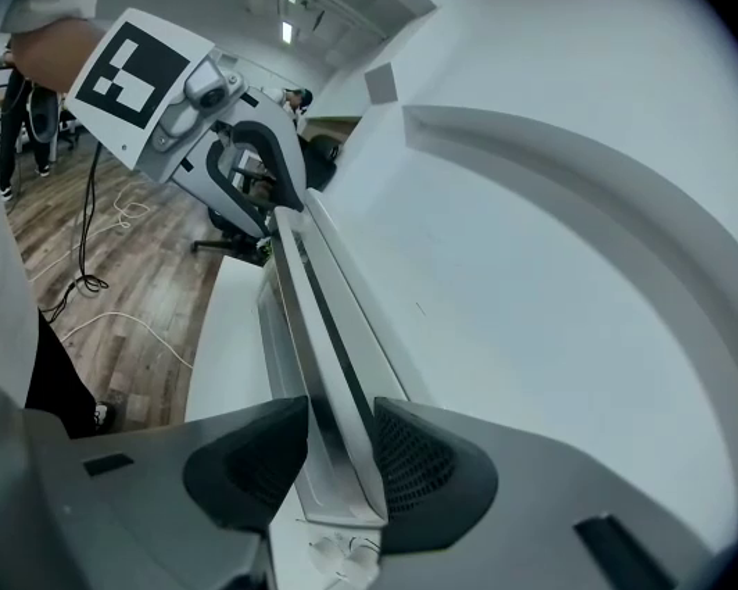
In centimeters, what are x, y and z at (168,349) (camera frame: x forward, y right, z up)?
(74.1, -98.1, -27.0)

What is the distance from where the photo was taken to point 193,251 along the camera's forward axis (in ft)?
4.026

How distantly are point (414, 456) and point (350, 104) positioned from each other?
2.611 meters

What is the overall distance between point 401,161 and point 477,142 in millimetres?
437

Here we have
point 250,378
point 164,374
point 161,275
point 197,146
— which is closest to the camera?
point 197,146

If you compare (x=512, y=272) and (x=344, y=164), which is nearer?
(x=512, y=272)

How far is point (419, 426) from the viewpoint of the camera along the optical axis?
0.216 feet

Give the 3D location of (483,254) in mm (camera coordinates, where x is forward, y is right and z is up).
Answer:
(584, 338, 118)

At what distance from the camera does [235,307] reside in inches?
13.98

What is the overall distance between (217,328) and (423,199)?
2.798 feet

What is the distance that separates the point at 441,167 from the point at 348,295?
2.965ft

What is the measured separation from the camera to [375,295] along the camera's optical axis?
14.0 centimetres

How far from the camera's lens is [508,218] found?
0.549 metres

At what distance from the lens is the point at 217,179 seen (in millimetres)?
128

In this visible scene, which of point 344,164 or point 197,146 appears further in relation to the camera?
point 344,164

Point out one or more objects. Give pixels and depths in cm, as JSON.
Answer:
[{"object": "handle", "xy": [312, 311], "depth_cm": 12.5}]

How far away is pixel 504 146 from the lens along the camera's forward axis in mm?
589

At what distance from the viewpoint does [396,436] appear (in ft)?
0.249
